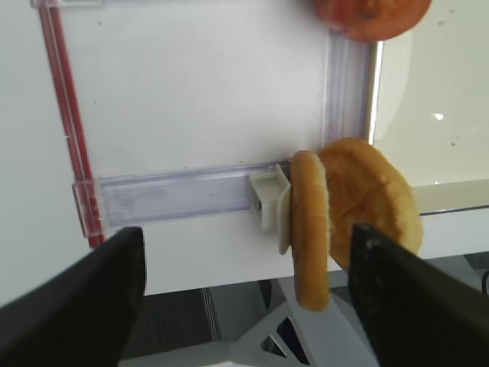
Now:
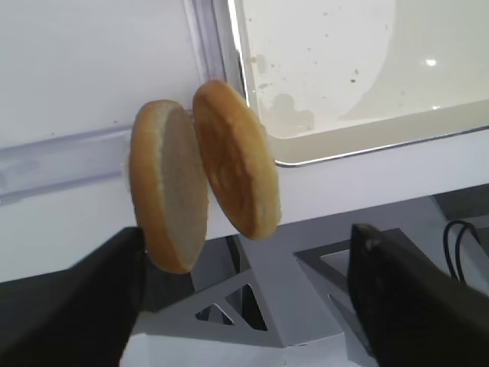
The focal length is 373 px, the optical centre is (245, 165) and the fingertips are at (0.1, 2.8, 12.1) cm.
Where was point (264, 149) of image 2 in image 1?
[415, 209]
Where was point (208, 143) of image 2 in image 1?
[336, 192]
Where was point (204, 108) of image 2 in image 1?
[342, 162]
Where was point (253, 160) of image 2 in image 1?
[405, 218]
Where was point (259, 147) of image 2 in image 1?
[411, 207]
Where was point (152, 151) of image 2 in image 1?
[323, 203]
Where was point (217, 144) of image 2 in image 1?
[352, 196]
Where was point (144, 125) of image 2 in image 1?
[311, 176]
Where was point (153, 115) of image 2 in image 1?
[315, 167]
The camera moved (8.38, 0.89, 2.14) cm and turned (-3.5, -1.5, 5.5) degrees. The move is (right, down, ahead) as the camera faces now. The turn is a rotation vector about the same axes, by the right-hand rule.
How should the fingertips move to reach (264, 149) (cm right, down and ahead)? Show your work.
Same point in image 1: (415, 209)
Lens distortion: small
Without the rotation = (415, 209) rotated by (3.5, 1.5, -5.5) degrees = (429, 169)
Shift in x = 429 - 264 = 165 px
Pixels from centre = 429 - 245 = 184 px
Depth = (focal length * move right - pixels from centre * move ahead) / shift = (373 * 8.38 - 184 * 2.14) / 165 = (3125.74 - 393.76) / 165 = 2731.98 / 165 = 16.6 cm
Right of the camera = (x - centre x) * depth / focal length = (264 - 245) * 16.6 / 373 = 0.8 cm
Down from the camera = (y - centre y) * depth / focal length = (149 - 165) * 16.6 / 373 = -0.7 cm
From the fingertips = (right, down, depth) - fingertips = (0.8, -0.7, 16.6) - (0.1, 2.8, 12.1) = (0.7, -3.5, 4.5) cm
Would the fingertips close on that exact spot? no
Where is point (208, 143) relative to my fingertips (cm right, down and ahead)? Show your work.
Same point in image 1: (336, 192)
Lens distortion: small
Without the rotation = (336, 192) rotated by (3.5, 1.5, -5.5) degrees = (347, 160)
Shift in x = 347 - 208 = 139 px
Pixels from centre = 347 - 245 = 102 px
Depth = (focal length * move right - pixels from centre * move ahead) / shift = (373 * 8.38 - 102 * 2.14) / 139 = (3125.74 - 218.28) / 139 = 2907.46 / 139 = 20.9 cm
Right of the camera = (x - centre x) * depth / focal length = (208 - 245) * 20.9 / 373 = -2.1 cm
Down from the camera = (y - centre y) * depth / focal length = (143 - 165) * 20.9 / 373 = -1.2 cm
From the fingertips = (right, down, depth) - fingertips = (-2.1, -1.2, 20.9) - (0.1, 2.8, 12.1) = (-2.2, -4.0, 8.8) cm
Would the fingertips close on that exact spot? no
